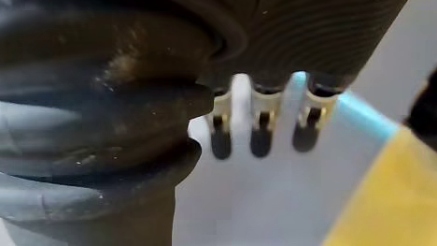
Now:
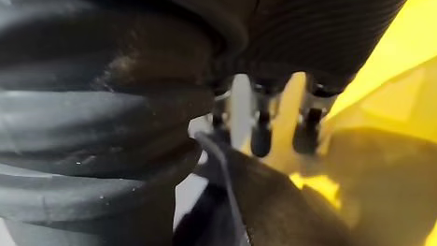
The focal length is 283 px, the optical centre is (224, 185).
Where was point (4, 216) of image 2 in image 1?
on the gripper
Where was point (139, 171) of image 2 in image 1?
on the gripper
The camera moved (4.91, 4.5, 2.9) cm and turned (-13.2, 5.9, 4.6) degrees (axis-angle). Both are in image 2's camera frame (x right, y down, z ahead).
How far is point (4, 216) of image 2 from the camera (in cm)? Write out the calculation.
Match in image 1: it moves with the camera, so can't triangulate
Depth by eye ≈ 6.1 cm
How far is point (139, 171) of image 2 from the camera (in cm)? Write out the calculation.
Match in image 1: it moves with the camera, so can't triangulate
Depth by eye ≈ 6.3 cm
